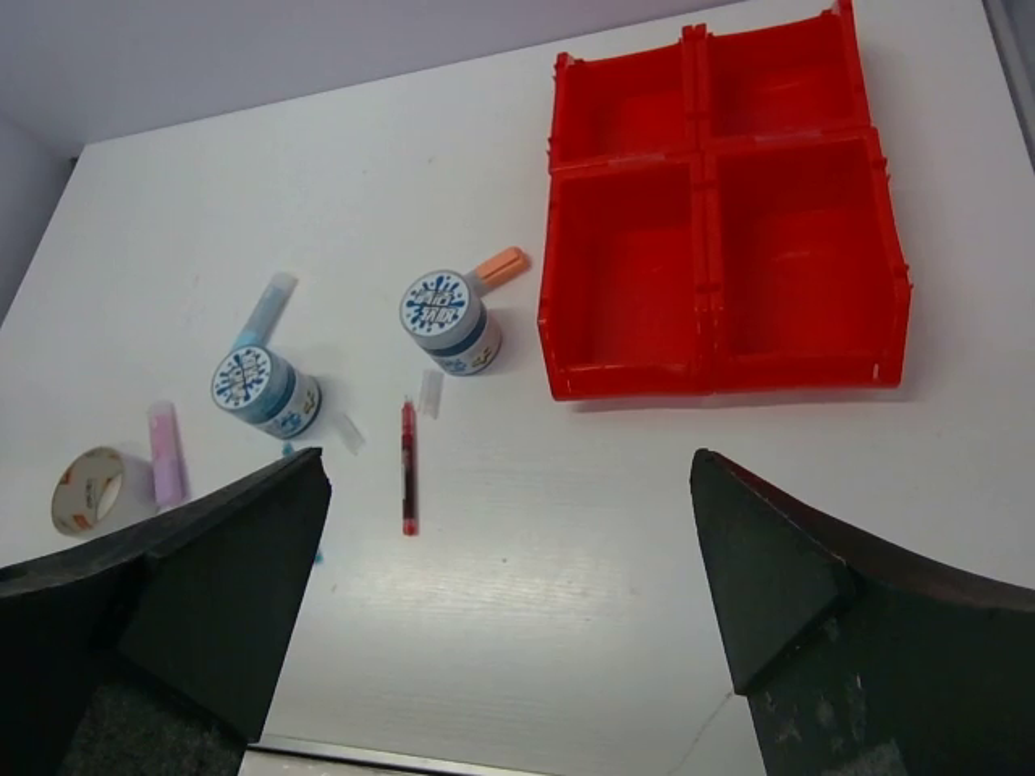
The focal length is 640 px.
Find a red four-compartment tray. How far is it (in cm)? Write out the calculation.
Location: (705, 198)
Opposite edges: (550, 206), (887, 192)
Size in the image = sqrt((887 - 550)**2 + (206 - 192)**2) = 337 px
True size ~ 23.7 cm
Distance = focal length * true size / size in the image = 640 * 23.7 / 337 = 45.0 cm
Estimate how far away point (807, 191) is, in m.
0.489
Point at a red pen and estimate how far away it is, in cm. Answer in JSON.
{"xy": [408, 404], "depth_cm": 55.9}
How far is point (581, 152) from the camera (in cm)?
56.7
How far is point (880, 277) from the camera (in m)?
0.420
